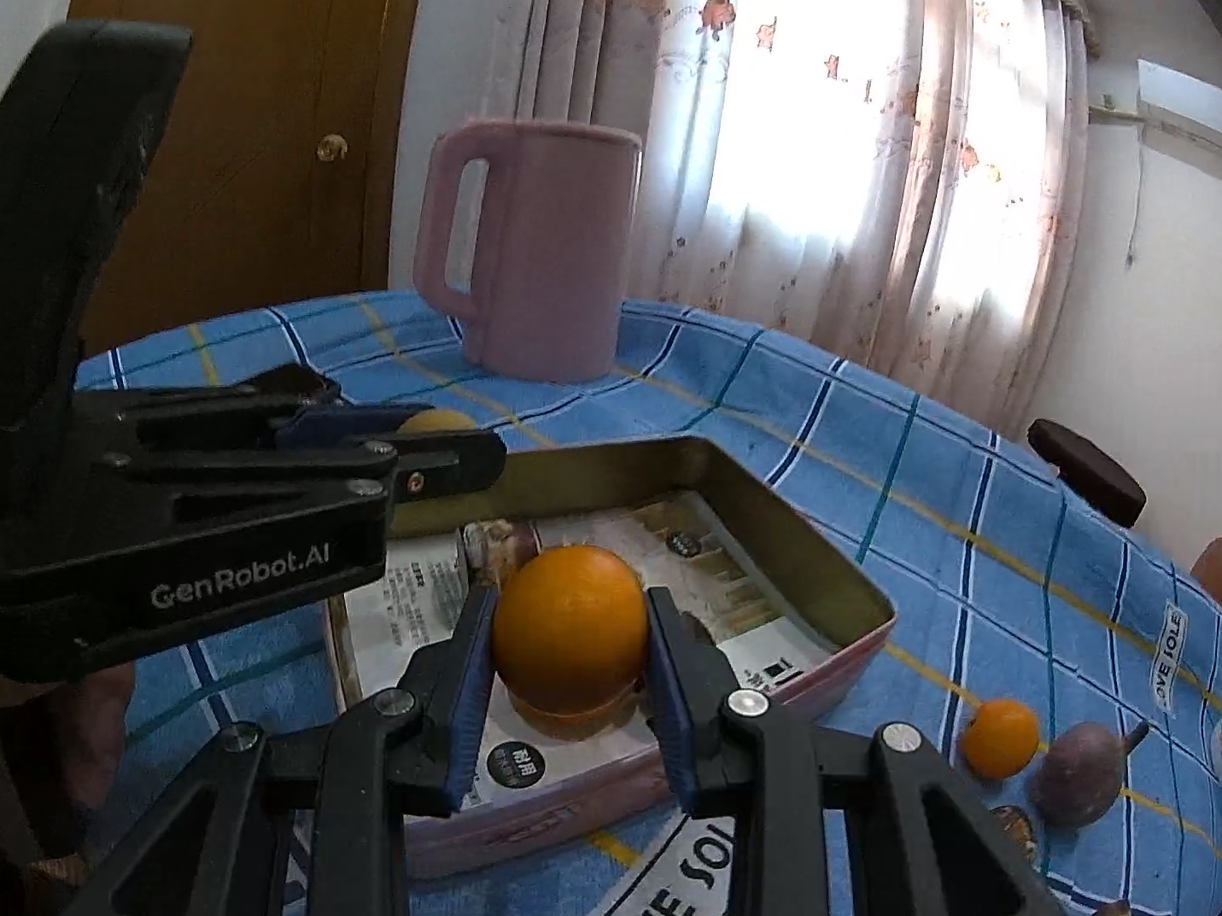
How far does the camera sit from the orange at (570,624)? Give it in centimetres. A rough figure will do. Looks like 10 centimetres.
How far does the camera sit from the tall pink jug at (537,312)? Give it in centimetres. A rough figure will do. Looks like 40 centimetres.
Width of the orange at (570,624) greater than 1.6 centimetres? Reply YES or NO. YES.
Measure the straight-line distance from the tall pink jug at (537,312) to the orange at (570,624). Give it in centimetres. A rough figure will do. Roughly 34 centimetres.
